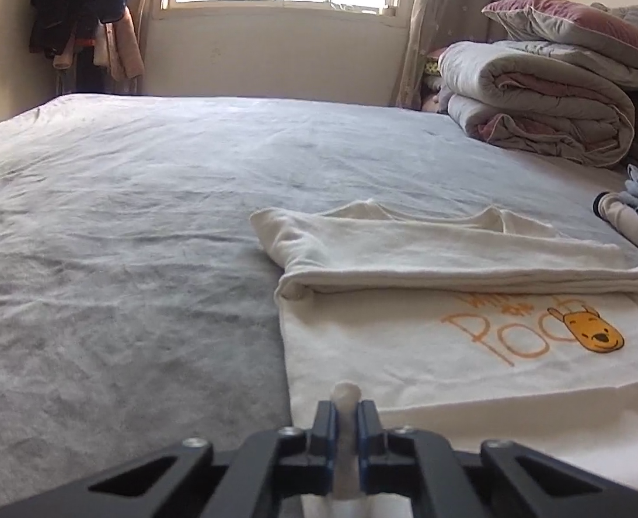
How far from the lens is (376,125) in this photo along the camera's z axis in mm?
1069

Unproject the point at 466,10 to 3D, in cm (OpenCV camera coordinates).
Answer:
(83.8, -150.8, 219.3)

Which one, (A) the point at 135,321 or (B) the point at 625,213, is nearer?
(A) the point at 135,321

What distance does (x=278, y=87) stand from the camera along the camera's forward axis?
2.46 metres

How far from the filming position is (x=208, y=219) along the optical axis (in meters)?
0.40

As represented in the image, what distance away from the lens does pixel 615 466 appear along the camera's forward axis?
0.16 metres

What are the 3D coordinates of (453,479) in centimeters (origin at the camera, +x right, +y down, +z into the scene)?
(2.6, 4.2, 7.3)

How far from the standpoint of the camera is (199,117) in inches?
40.79

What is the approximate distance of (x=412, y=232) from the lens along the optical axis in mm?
371

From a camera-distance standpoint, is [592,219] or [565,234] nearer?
[565,234]

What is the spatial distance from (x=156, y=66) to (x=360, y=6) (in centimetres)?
128.8

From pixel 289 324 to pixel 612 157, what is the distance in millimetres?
1169

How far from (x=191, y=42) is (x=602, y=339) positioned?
2.66m

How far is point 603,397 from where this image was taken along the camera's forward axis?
20.3 cm

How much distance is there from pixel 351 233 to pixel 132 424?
0.24 metres

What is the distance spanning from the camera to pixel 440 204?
512mm

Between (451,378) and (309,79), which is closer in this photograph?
(451,378)
